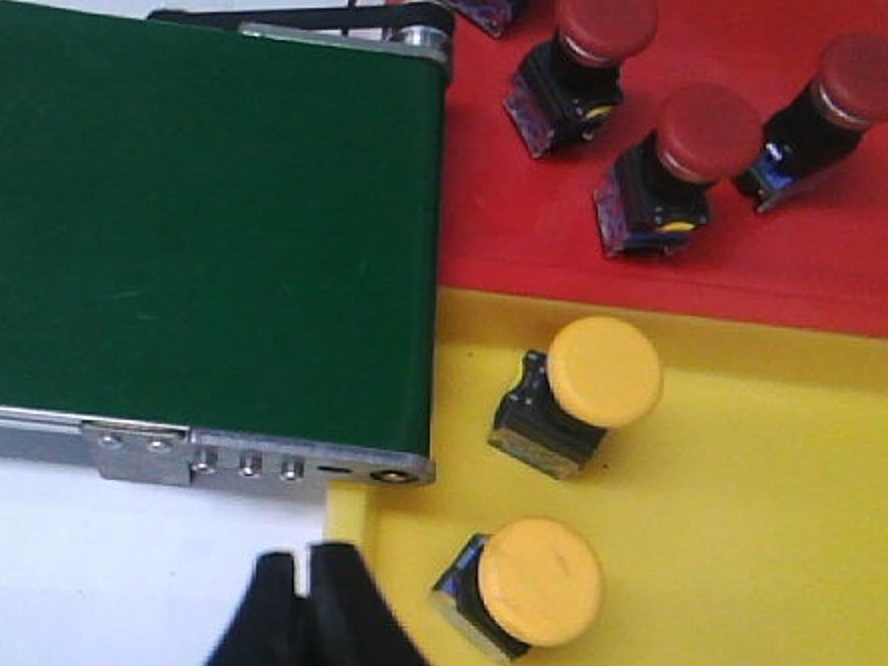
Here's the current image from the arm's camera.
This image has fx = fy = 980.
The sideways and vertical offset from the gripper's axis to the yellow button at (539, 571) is 6.8 centimetres to the right and 9.4 centimetres down.
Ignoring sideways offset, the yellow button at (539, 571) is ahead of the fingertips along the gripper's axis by 15.9 centimetres.
